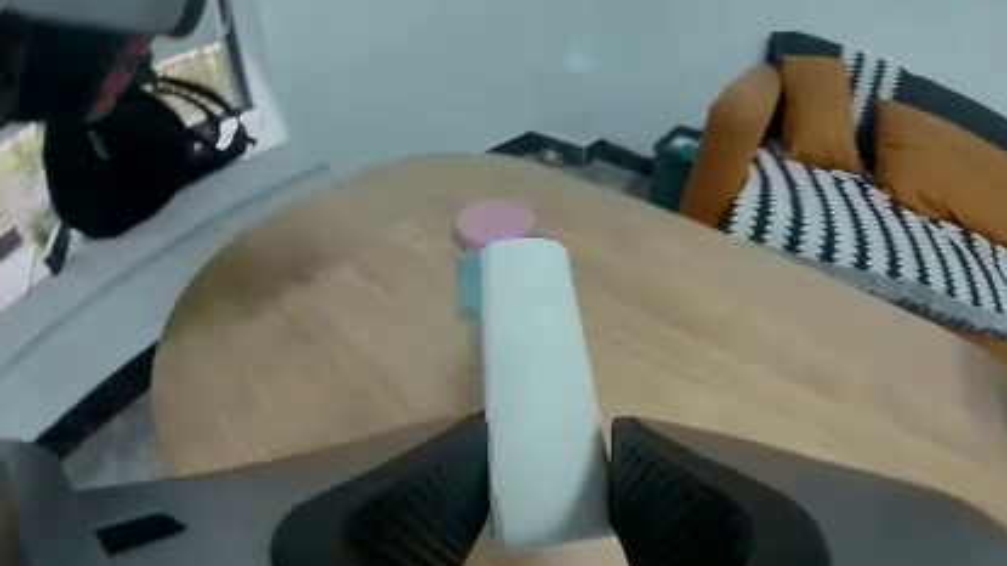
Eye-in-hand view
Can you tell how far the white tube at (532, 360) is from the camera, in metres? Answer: 0.111 metres.
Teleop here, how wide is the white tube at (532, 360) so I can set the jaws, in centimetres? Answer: 3.4 centimetres.
